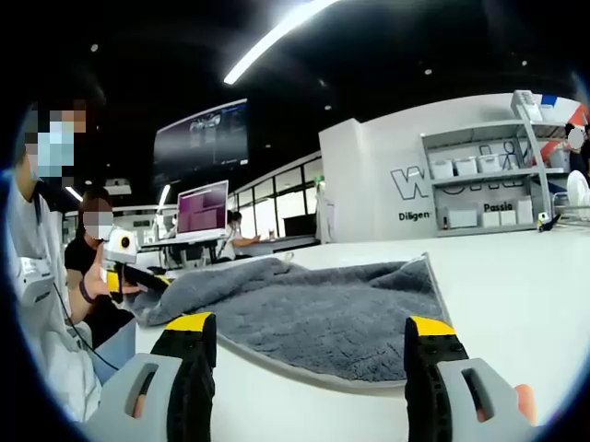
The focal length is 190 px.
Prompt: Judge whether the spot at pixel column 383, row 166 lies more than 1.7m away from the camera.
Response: Yes.

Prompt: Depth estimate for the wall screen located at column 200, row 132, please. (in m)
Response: Approximately 0.77m.

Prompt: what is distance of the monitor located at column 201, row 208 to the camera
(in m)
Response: Approximately 0.84m.

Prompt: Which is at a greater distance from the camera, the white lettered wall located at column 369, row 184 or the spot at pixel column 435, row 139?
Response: The white lettered wall located at column 369, row 184.

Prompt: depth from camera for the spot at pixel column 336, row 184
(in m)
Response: Approximately 3.02m.

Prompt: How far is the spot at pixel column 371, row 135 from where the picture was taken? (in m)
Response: Approximately 2.79m.

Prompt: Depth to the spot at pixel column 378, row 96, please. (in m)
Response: Approximately 2.29m.

